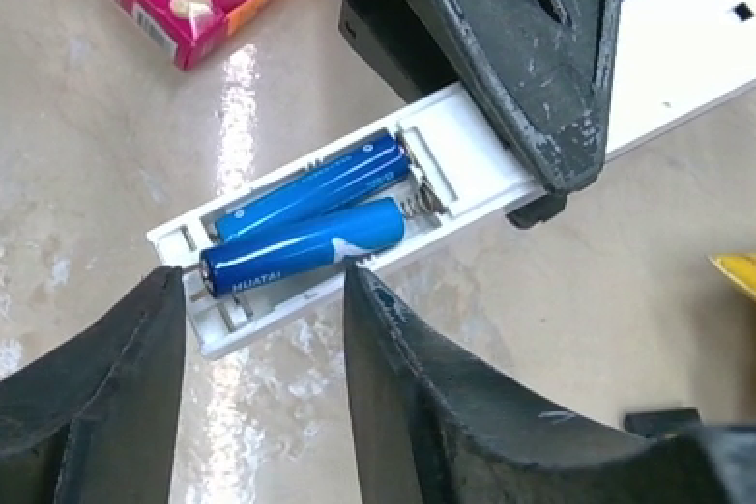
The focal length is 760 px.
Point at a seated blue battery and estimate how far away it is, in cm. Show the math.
Location: (343, 180)
Opposite edges: (221, 237), (403, 152)
Span in the image = sqrt((403 - 221)**2 + (237 - 152)**2) = 201 px
True span ~ 4.2 cm
Distance from the camera = focal length * true span / span in the image = 760 * 4.2 / 201 = 15.9 cm
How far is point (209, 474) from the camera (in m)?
0.401
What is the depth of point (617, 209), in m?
0.495
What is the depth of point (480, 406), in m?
0.080
